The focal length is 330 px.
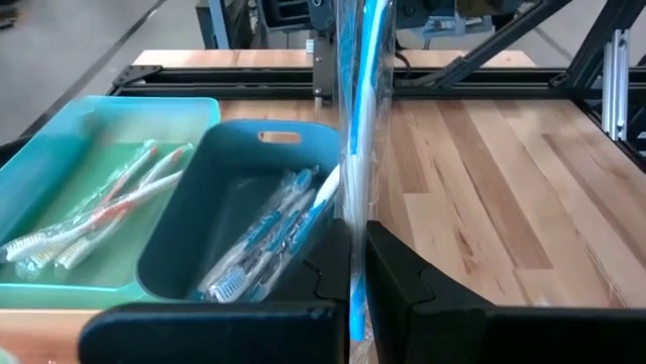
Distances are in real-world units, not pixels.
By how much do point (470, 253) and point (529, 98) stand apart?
0.347 m

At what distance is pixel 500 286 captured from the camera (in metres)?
0.305

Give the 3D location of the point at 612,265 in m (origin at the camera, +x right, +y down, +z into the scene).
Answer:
(0.284, 0.080, 0.320)

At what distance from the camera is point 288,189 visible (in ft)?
1.155

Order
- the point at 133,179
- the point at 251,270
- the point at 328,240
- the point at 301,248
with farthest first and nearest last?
the point at 133,179, the point at 301,248, the point at 251,270, the point at 328,240

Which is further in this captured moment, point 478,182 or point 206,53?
point 206,53

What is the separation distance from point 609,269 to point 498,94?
311 millimetres

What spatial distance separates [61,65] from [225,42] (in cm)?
179.1

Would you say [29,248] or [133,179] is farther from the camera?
[133,179]

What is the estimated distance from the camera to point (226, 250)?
0.325 metres

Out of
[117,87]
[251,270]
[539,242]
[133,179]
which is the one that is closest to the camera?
[251,270]

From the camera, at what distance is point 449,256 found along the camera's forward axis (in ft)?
1.075

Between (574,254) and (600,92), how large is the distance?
0.333 metres

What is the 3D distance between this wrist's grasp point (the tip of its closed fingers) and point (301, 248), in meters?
0.191

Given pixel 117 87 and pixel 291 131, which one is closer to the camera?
pixel 291 131

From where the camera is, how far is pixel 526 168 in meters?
0.417

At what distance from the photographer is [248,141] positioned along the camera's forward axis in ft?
1.192

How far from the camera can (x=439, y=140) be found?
458mm

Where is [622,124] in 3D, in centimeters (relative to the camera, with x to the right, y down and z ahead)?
(42.1, -8.4, 45.7)

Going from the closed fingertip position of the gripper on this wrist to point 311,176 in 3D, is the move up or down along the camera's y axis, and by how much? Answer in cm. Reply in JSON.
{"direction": "up", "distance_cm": 2.8}

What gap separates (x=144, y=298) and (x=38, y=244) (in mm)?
166

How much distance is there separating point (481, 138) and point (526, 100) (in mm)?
148

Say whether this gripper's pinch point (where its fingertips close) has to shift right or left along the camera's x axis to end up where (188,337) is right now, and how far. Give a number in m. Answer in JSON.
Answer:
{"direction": "left", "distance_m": 0.025}

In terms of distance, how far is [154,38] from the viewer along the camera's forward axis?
272.5 centimetres

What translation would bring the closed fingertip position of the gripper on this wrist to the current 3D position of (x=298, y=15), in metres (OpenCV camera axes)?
(-0.029, -0.137, 0.118)

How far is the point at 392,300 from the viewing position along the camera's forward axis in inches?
2.64

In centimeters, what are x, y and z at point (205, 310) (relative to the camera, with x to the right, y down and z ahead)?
(-1.3, 1.4, 3.5)
